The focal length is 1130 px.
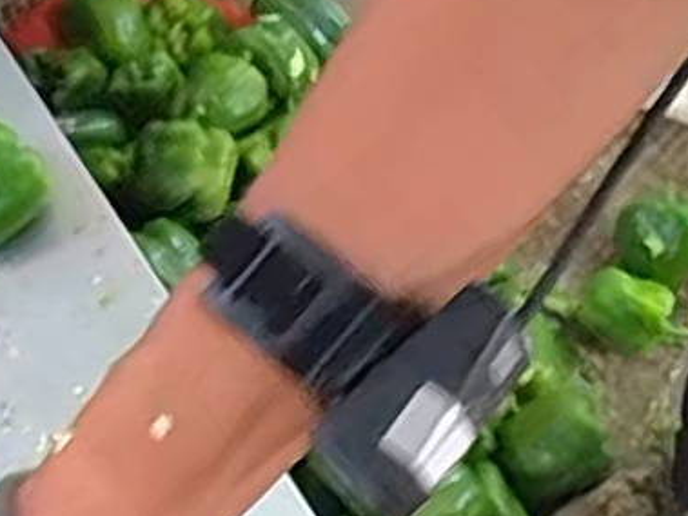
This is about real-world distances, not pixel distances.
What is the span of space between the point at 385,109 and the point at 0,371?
0.481 meters

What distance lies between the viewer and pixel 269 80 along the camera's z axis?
45.78 inches

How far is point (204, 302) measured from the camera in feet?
1.087

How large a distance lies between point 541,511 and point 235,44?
57.0 centimetres

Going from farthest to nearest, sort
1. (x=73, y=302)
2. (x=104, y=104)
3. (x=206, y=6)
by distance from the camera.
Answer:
(x=206, y=6), (x=104, y=104), (x=73, y=302)

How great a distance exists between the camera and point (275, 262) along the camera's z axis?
330 mm

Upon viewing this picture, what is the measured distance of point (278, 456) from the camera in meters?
0.347

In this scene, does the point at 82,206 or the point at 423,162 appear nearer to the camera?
the point at 423,162

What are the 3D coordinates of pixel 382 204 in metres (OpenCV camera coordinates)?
(0.011, -0.016, 0.334)

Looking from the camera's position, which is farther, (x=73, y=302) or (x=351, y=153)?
(x=73, y=302)

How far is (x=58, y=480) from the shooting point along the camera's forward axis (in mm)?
325

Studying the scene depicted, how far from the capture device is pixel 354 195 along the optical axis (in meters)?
0.333

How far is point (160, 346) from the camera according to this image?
331 mm

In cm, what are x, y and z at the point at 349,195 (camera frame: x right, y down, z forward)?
(0.1, -1.8, 33.3)

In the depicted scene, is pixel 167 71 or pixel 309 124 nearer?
pixel 309 124

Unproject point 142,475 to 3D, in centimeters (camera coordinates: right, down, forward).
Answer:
(-5.8, 6.3, 32.3)

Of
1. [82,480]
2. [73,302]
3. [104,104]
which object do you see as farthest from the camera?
[104,104]

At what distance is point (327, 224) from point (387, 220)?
18 millimetres

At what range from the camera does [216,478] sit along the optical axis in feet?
1.099

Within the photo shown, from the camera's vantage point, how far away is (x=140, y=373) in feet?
1.082

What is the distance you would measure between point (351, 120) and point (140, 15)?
0.954 m

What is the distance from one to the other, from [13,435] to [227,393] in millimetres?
435

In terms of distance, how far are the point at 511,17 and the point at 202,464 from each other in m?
0.158
